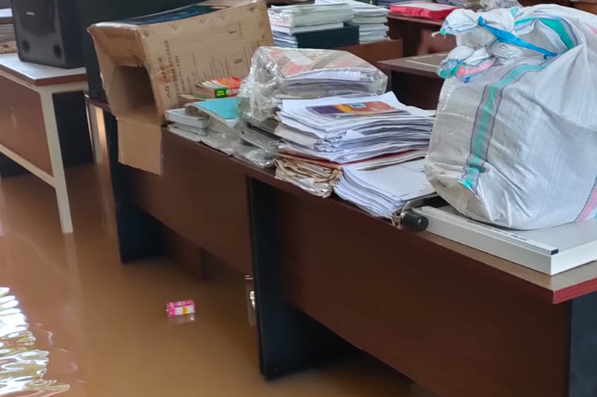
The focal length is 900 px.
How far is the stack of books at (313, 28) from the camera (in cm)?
333.0
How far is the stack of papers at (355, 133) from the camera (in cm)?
200.8
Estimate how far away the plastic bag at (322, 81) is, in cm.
224.6
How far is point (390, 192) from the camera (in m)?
1.81
